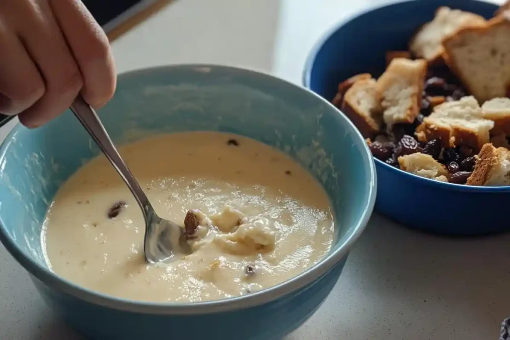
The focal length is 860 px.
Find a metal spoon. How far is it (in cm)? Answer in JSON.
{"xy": [156, 227], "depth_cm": 48.8}
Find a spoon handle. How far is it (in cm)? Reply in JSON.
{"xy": [109, 150], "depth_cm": 47.0}
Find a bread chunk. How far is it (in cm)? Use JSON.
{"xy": [456, 125], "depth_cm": 55.3}
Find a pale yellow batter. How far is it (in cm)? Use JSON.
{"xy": [223, 232], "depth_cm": 48.9}
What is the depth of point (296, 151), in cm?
55.8
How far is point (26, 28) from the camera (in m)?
0.41
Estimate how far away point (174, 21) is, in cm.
73.8
